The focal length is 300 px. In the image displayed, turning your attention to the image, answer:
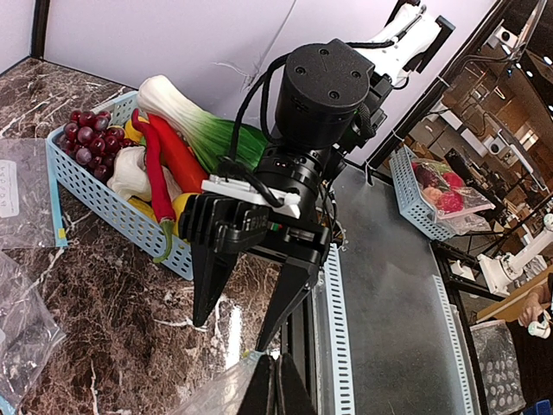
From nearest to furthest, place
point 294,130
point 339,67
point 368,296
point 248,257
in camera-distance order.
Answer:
point 339,67, point 294,130, point 248,257, point 368,296

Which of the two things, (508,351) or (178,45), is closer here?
(178,45)

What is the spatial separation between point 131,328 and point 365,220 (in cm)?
56.2

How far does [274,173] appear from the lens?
22.3 centimetres

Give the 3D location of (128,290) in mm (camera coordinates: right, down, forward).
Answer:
(-180, 105, 342)

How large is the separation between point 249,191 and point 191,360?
0.274 metres

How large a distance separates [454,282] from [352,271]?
38.1cm

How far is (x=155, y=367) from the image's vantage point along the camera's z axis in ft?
0.977

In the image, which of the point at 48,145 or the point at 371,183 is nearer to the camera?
the point at 48,145

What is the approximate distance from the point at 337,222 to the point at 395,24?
41.6 cm

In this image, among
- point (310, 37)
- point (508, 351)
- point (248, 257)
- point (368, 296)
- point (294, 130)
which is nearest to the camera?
point (294, 130)

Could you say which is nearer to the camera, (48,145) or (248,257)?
(48,145)

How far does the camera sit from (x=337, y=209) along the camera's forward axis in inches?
26.10

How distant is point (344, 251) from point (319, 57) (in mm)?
461

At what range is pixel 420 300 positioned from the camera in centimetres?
59.9

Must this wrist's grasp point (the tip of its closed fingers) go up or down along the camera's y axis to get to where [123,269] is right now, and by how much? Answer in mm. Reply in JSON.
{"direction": "down", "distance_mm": 26}

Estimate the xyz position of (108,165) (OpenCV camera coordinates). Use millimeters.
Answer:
(-199, -54, 330)

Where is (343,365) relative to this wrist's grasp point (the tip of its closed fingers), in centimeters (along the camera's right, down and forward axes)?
(11.4, 19.0, 31.7)

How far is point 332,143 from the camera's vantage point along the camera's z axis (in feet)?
0.689

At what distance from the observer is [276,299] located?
200 mm

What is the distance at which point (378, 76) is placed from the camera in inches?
10.58

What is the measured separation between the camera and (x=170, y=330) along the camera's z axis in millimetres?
337

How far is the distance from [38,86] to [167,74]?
320 millimetres

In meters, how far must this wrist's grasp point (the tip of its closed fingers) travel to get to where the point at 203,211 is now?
0.075

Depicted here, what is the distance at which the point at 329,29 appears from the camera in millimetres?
580

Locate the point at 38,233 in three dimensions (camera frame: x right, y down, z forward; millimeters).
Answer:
(-309, 33, 314)

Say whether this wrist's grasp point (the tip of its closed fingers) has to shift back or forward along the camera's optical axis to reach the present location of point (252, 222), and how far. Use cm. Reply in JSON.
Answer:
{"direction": "forward", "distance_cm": 5.4}
